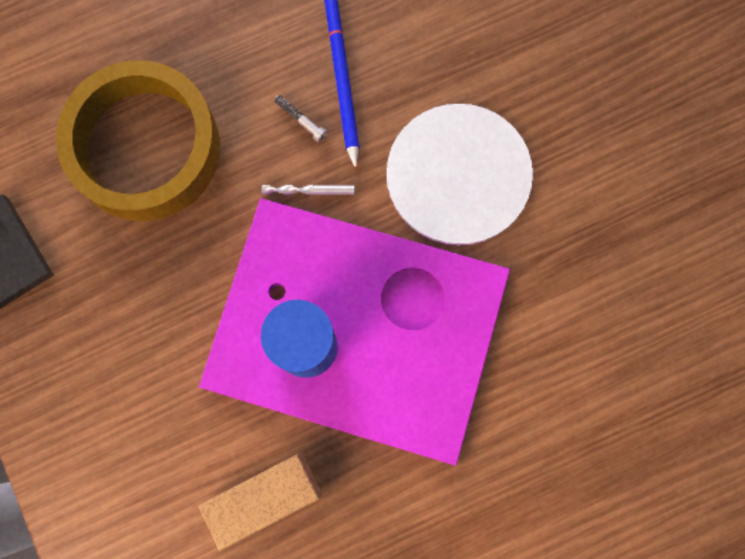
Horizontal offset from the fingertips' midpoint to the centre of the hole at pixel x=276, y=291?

0.122 metres

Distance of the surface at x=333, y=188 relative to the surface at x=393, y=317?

0.090 metres

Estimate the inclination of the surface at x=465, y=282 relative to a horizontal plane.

0°

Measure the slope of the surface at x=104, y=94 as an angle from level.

89°

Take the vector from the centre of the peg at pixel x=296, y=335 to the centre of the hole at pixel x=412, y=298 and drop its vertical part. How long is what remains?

0.071 metres

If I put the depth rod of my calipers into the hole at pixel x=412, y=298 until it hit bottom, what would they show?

0.005 metres

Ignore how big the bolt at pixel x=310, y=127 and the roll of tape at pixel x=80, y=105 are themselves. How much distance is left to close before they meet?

0.040 metres

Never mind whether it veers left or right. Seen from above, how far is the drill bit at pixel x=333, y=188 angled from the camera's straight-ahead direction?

88°

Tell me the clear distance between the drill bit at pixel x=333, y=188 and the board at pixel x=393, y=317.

0.004 metres

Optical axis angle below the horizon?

79°

